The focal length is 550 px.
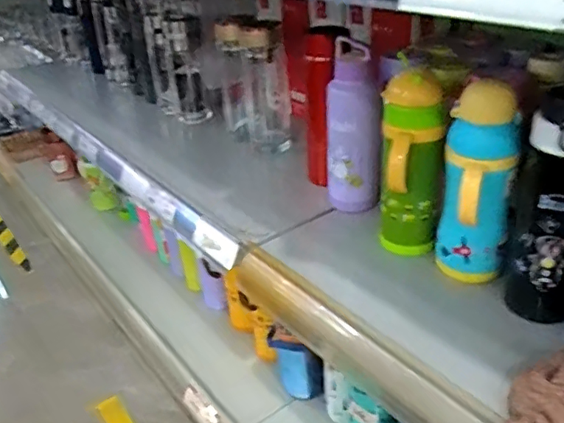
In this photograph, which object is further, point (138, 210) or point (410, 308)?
point (138, 210)

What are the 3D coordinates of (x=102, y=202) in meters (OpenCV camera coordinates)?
(-0.458, -0.023, 1.397)

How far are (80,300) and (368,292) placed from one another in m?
0.87

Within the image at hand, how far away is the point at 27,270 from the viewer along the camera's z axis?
139.0 cm

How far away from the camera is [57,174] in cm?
150.6

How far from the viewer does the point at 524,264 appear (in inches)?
19.96

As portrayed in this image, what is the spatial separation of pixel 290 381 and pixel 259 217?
0.911ft

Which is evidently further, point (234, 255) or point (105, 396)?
point (105, 396)

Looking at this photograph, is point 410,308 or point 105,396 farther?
point 105,396

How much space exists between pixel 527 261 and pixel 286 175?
19.00 inches

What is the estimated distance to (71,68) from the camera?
161.3 cm

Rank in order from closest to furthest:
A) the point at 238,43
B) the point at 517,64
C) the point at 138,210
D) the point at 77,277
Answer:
the point at 517,64 → the point at 238,43 → the point at 138,210 → the point at 77,277

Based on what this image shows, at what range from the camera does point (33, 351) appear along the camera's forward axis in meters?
1.11

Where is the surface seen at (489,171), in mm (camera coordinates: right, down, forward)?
(190, -37, 501)

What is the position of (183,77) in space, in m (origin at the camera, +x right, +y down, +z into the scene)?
(-0.193, -0.263, 1.079)

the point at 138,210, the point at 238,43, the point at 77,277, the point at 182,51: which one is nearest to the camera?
the point at 238,43

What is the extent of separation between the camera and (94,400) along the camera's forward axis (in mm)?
1020

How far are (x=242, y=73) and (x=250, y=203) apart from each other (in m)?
0.22

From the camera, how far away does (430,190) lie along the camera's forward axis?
604 millimetres

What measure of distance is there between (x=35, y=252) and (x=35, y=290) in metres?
0.12

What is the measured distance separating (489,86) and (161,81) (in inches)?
31.79

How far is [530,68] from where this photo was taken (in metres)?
0.60

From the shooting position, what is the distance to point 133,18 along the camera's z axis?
1.17 meters
